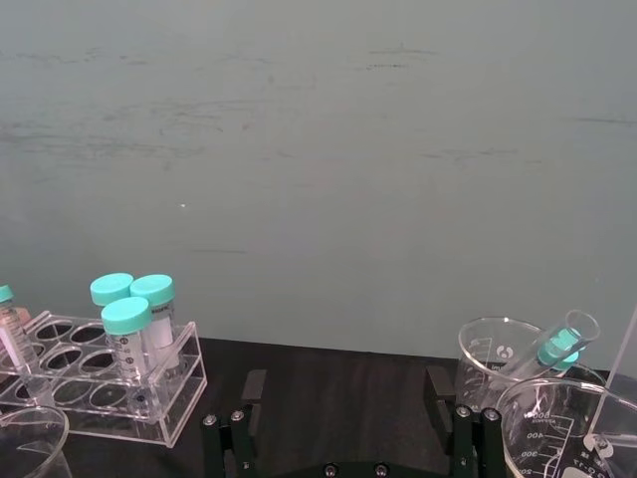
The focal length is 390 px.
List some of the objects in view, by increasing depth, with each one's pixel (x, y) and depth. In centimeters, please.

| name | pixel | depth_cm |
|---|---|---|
| tube with teal cap | [556, 349] | 26.0 |
| tube with teal cap | [125, 321] | 28.1 |
| tube with teal cap | [158, 289] | 31.3 |
| tube with teal cap | [105, 290] | 31.4 |
| glass beaker | [487, 345] | 32.7 |
| clear acrylic tube rack | [74, 354] | 39.3 |

